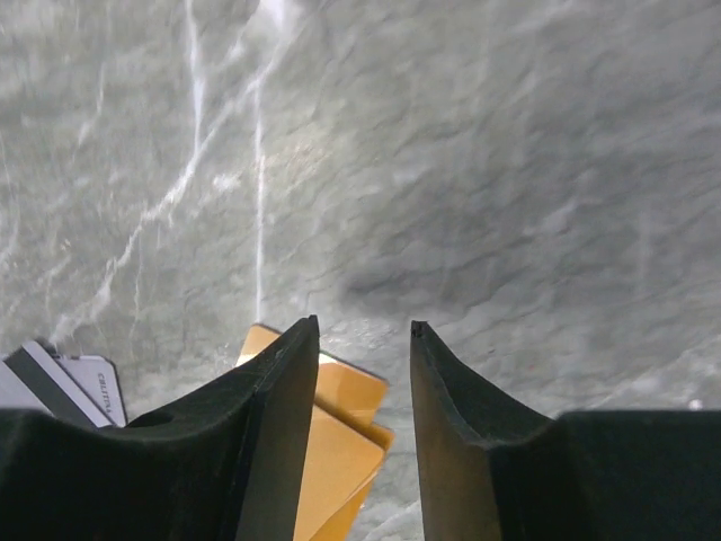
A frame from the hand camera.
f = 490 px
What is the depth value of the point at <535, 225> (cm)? approximately 15 cm
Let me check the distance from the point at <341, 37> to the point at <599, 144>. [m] approximately 0.08 m
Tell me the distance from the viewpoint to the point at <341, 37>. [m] approximately 0.14 m
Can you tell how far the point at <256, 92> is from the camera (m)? approximately 0.15 m
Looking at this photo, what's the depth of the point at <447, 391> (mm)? approximately 88 mm
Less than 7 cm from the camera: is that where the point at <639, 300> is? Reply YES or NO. NO
